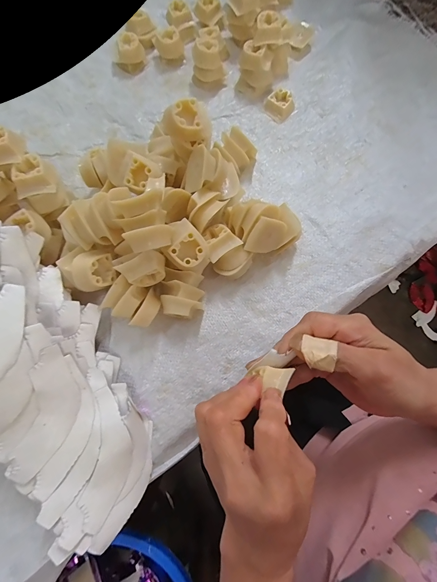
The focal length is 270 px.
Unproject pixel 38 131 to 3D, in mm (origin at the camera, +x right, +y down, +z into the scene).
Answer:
(-252, -223, 379)

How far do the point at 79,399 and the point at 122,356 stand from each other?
56 mm

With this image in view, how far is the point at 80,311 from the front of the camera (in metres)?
0.269

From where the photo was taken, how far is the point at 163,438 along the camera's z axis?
27.0cm

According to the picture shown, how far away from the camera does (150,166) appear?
287 mm

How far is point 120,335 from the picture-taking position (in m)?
0.297

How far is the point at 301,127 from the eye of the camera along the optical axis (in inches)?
15.02

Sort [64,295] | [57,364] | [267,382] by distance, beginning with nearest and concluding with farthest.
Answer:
1. [267,382]
2. [57,364]
3. [64,295]

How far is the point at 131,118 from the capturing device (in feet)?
1.259

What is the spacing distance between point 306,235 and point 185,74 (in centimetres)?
31.8

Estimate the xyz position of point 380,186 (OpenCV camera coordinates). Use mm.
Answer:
(211, -136, 352)

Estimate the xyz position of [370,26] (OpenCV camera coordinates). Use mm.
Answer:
(246, -429, 439)

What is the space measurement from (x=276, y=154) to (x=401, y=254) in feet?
0.675

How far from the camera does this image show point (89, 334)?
27.5cm

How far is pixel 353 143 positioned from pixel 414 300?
904 mm

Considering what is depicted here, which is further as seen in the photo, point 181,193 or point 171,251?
point 181,193

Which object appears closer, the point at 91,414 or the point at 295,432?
the point at 91,414

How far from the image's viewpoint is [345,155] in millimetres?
367

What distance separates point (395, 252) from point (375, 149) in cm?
15.4

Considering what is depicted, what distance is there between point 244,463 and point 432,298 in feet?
3.938

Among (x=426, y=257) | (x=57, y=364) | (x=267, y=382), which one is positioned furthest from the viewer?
(x=426, y=257)

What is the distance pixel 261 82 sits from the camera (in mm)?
386

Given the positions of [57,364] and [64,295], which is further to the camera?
[64,295]
